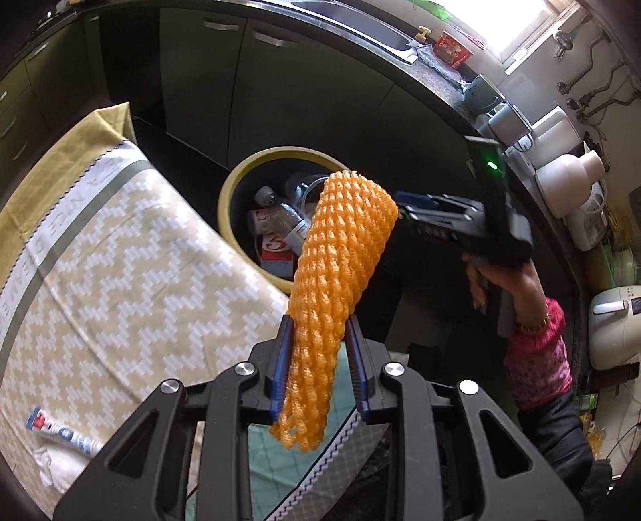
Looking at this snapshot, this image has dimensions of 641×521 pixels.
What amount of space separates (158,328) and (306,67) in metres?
0.60

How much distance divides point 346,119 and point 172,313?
1.865 feet

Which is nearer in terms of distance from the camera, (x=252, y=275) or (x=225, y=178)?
(x=252, y=275)

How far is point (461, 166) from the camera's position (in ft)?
1.59

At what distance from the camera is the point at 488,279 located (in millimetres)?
229

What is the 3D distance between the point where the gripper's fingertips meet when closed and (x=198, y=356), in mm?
136

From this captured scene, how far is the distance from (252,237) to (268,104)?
0.44 m

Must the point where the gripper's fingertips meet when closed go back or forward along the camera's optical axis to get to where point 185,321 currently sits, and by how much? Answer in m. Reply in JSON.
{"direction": "forward", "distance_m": 0.069}

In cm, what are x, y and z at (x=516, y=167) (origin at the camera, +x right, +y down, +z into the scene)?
(50.3, -24.1, 44.0)

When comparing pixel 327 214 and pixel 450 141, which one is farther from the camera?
pixel 450 141

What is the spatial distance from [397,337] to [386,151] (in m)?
0.82

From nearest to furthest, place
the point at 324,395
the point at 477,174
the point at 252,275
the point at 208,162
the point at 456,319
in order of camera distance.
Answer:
the point at 324,395 → the point at 477,174 → the point at 252,275 → the point at 208,162 → the point at 456,319

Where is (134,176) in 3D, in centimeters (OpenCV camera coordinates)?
(-21.6, -10.2, 21.8)

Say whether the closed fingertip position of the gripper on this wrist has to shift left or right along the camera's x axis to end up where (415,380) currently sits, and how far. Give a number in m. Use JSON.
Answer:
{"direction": "right", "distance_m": 0.031}

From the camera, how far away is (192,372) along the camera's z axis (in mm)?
187

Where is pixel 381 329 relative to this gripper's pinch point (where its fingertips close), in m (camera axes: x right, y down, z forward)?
(0.280, 0.258, 0.907)

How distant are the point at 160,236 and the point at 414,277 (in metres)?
0.98

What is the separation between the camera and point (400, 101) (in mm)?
432

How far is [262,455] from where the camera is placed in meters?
0.18

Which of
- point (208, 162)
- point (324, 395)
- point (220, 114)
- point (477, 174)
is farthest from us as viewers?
point (208, 162)

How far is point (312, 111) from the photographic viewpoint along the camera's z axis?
1.835ft

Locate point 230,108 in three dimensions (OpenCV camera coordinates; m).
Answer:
(-0.286, -0.503, 0.656)

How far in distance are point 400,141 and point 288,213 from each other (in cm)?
35.4

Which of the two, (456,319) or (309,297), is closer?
(309,297)

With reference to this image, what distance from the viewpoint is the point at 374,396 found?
6.7cm

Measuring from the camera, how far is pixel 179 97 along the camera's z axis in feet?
2.23

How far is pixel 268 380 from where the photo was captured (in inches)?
2.86
